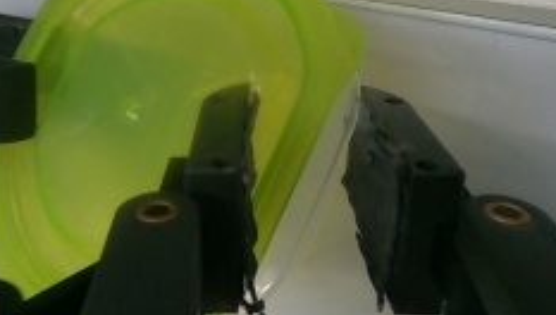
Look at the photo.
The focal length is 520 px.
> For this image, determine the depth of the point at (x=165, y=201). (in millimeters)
It's roughly 75mm from the lens.
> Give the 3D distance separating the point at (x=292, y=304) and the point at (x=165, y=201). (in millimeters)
My estimate is 92mm.
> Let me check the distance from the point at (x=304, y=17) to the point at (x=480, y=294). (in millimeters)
My estimate is 56mm.
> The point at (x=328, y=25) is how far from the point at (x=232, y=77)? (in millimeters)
That's roughly 29mm.
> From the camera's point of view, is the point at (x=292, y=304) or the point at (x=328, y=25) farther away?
The point at (x=292, y=304) is further.
